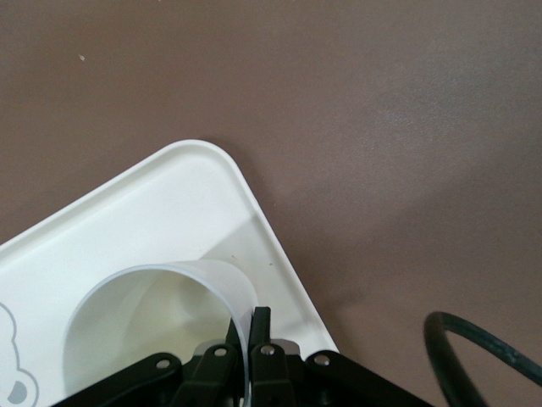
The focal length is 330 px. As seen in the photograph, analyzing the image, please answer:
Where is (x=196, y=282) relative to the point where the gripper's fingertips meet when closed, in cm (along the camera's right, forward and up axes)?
(-3.7, 4.2, 1.1)

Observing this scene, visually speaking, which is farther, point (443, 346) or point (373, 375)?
point (443, 346)

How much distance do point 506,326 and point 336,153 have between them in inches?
5.61

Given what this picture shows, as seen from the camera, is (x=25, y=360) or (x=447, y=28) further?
(x=25, y=360)

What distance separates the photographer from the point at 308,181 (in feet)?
0.668

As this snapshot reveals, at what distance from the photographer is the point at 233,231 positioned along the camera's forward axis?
206 millimetres

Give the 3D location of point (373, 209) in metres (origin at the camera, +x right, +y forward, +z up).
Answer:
(0.061, 0.200, -0.003)

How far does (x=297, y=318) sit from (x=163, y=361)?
0.351 feet

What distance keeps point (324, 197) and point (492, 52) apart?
0.132m

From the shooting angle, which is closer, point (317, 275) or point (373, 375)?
point (373, 375)

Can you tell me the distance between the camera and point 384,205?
0.199 metres

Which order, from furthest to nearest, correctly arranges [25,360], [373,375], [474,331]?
[25,360], [474,331], [373,375]

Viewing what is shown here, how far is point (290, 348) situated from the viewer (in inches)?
5.45

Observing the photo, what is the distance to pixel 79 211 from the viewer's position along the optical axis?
21.0 cm

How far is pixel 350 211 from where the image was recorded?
20.1cm

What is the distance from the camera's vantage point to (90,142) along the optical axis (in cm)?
21.8

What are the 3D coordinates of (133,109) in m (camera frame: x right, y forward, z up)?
(-0.092, 0.215, 0.063)

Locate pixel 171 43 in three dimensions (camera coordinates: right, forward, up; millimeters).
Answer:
(-67, 213, 106)

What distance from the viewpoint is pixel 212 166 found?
8.11 inches

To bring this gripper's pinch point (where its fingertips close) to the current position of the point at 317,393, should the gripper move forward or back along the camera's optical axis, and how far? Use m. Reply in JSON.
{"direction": "back", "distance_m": 0.058}

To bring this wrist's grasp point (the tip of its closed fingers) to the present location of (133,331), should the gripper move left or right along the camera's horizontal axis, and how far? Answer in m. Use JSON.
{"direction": "left", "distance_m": 0.066}

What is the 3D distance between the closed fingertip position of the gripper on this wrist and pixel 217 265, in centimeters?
4.5

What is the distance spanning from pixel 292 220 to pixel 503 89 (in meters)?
0.148

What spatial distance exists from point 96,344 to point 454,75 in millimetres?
247

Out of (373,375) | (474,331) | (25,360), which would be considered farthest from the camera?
(25,360)

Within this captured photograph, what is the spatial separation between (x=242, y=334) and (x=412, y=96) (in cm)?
16.7

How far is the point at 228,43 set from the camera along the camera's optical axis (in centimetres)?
21.0
